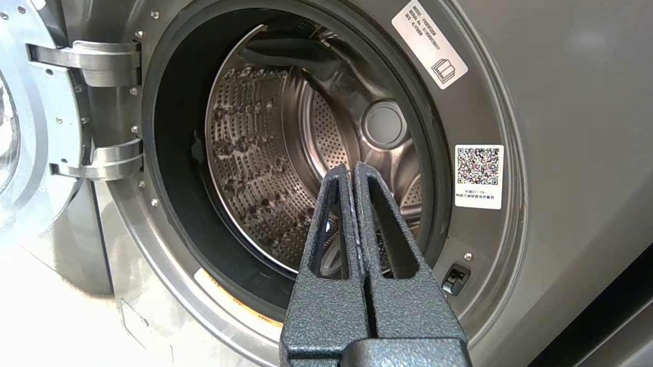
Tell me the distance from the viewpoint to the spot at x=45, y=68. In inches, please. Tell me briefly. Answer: The camera sees the spot at x=45, y=68 at a depth of 15.8in.
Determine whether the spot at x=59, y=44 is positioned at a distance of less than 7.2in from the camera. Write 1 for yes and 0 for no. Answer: 0
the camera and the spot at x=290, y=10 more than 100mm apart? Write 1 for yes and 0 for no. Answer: 1
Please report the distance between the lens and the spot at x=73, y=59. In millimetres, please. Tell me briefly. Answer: The estimated depth of the spot at x=73, y=59 from the camera is 409mm.
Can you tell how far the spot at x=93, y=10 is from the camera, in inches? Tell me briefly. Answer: Relative to the camera, the spot at x=93, y=10 sits at a depth of 15.9in.
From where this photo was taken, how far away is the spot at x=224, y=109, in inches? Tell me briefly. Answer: The distance from the camera to the spot at x=224, y=109 is 21.5in.
